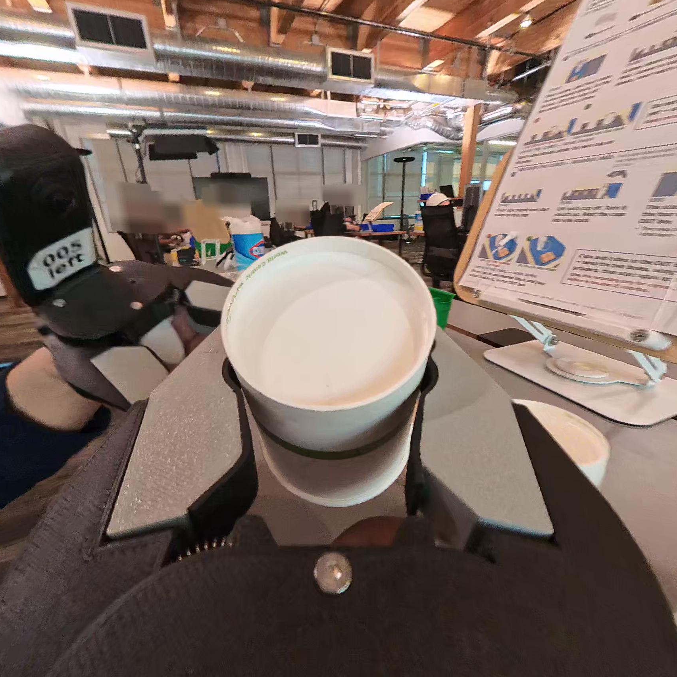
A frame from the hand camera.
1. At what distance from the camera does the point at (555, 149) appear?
about 16.8 inches
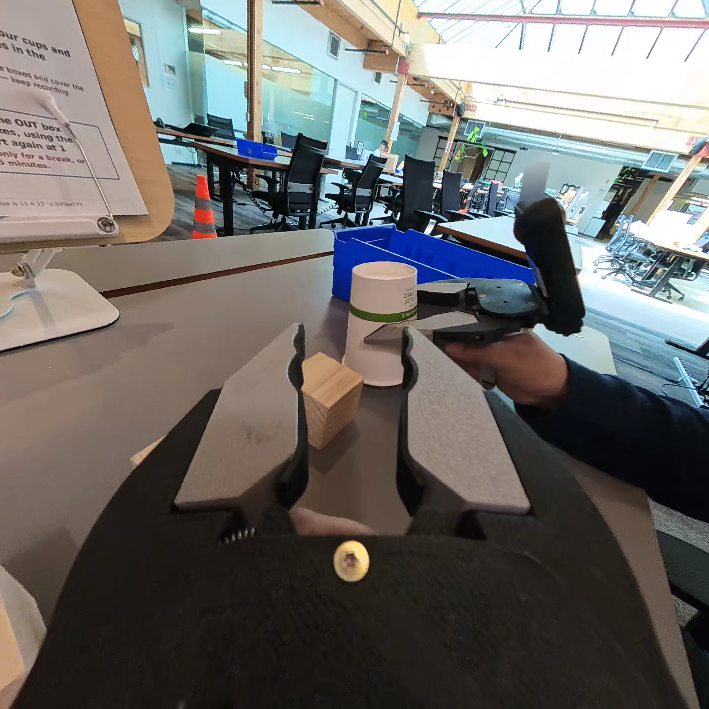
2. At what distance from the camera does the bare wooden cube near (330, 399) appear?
about 8.7 inches
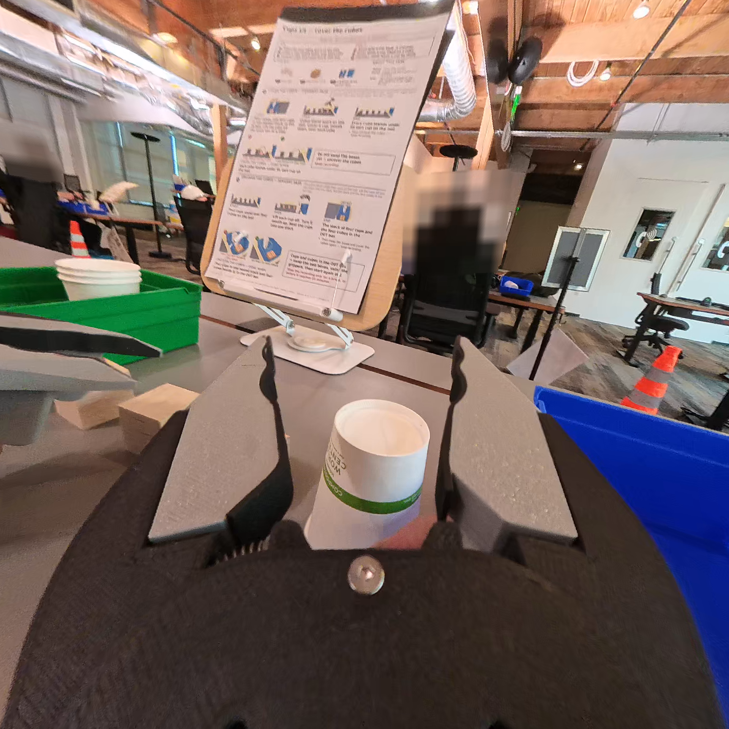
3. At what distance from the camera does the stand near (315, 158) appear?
about 18.0 inches
